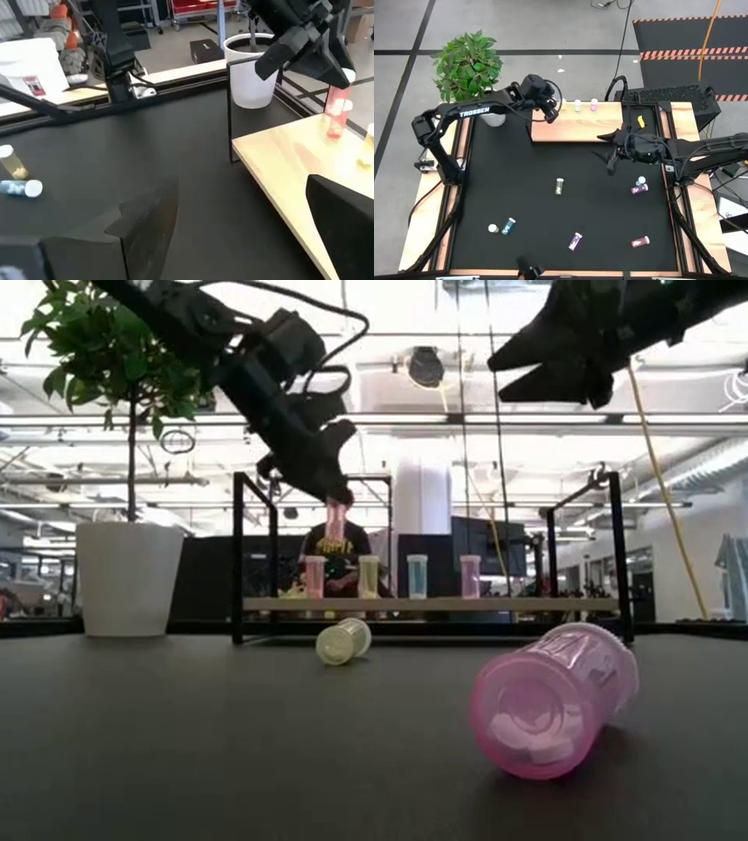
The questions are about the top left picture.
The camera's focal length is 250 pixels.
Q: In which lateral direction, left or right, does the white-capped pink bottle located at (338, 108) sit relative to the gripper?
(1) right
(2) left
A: (1)
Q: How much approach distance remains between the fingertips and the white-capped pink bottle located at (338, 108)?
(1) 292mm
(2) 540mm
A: (1)
